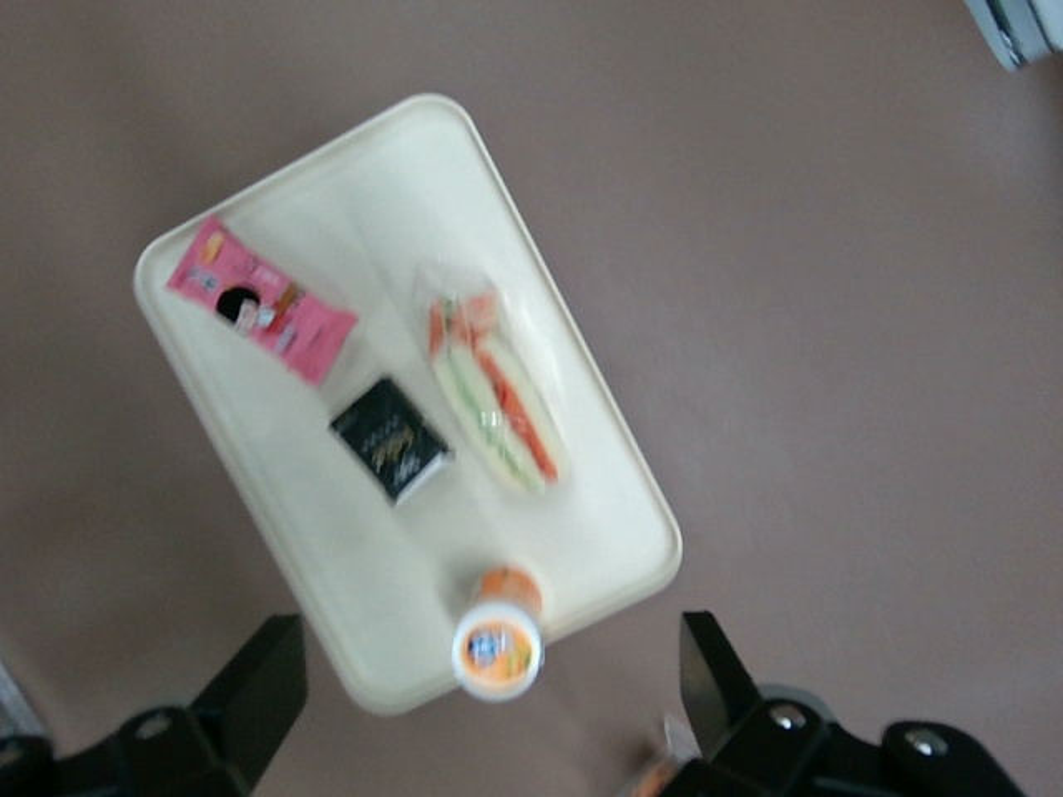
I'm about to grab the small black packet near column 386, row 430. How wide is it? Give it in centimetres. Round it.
5 cm

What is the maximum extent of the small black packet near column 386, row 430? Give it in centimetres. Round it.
7 cm

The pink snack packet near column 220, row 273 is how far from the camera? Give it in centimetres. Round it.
42 cm

